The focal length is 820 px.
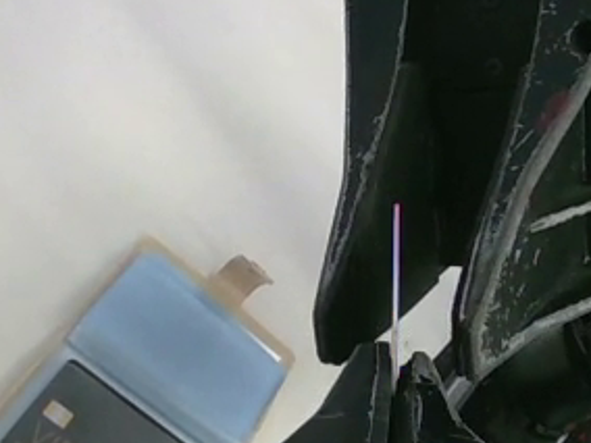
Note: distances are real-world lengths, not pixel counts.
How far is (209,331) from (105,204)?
8.5 centimetres

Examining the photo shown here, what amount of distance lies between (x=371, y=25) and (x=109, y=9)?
1.143 ft

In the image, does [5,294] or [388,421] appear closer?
[388,421]

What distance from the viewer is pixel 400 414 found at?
10.7 centimetres

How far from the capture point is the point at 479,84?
0.694 ft

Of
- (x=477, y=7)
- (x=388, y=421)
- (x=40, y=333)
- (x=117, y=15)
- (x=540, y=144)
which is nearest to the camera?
(x=388, y=421)

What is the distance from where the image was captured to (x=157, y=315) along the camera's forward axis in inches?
15.99

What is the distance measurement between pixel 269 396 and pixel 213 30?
0.268 m

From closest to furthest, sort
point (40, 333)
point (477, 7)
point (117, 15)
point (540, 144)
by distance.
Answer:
1. point (540, 144)
2. point (477, 7)
3. point (40, 333)
4. point (117, 15)

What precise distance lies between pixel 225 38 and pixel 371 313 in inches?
16.73

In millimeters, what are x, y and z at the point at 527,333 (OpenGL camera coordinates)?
(50, -24, -170)

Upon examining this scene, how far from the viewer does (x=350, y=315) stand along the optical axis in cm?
16.9

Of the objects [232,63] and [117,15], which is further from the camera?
[232,63]

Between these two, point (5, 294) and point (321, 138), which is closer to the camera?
point (5, 294)

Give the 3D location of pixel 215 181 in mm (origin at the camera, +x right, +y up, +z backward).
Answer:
(-46, 23, -488)

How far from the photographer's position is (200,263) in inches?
17.62

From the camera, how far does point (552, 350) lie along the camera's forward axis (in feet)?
1.564

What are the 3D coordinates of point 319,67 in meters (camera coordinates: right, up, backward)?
(0.019, 0.115, -0.618)

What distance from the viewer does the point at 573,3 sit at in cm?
17.9

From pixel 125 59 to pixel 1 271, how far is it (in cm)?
17.4

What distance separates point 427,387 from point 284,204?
39.4 cm

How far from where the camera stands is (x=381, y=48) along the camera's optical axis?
0.202 meters

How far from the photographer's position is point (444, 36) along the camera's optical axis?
0.700 feet
